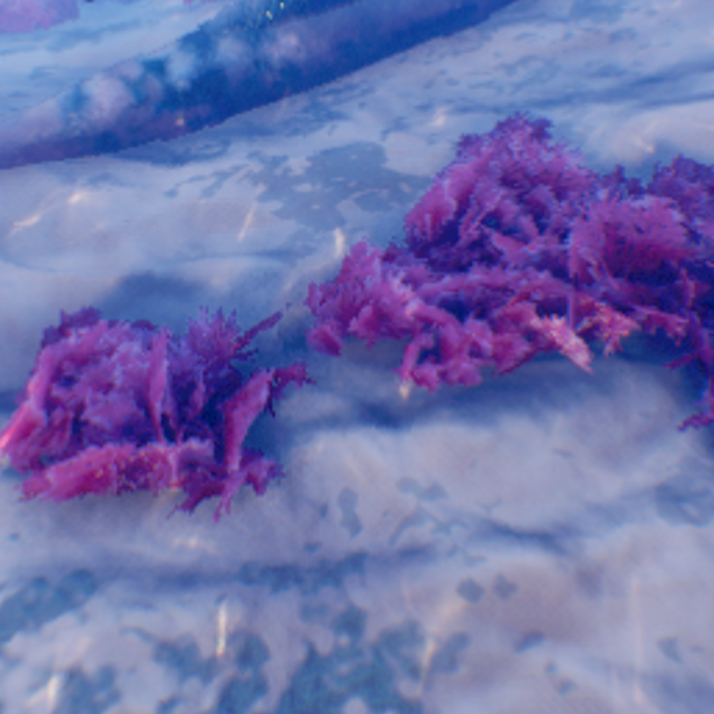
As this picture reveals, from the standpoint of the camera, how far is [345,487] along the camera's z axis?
15.2 ft

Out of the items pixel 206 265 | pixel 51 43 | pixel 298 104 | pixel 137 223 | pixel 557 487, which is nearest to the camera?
pixel 557 487

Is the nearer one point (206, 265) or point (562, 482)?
point (562, 482)

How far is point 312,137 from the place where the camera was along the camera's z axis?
22.8 ft

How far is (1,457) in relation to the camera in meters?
4.82

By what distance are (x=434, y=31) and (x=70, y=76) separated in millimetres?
3734

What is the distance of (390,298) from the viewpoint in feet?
15.7

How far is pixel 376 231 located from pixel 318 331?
1.15 metres

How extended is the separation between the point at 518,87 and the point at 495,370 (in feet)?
10.1

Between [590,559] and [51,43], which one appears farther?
[51,43]

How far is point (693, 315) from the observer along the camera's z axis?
446 centimetres

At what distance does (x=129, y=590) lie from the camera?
4.36m

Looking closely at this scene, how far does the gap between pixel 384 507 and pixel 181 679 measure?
1189 millimetres

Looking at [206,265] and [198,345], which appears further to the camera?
[206,265]

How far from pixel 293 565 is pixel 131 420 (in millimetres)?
1085

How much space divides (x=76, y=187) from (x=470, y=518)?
13.0ft

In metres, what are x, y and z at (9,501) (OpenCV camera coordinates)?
(-1.81, 0.72, 4.66)

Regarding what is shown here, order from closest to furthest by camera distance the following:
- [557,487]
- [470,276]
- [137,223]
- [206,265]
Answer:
1. [557,487]
2. [470,276]
3. [206,265]
4. [137,223]

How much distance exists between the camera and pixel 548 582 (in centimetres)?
428

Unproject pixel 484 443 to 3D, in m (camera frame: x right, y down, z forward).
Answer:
(0.62, 0.39, 4.75)

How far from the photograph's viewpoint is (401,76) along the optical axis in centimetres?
753

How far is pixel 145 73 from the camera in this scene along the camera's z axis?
23.1 ft

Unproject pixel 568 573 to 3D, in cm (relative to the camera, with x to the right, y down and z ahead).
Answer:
(91, 91, 430)
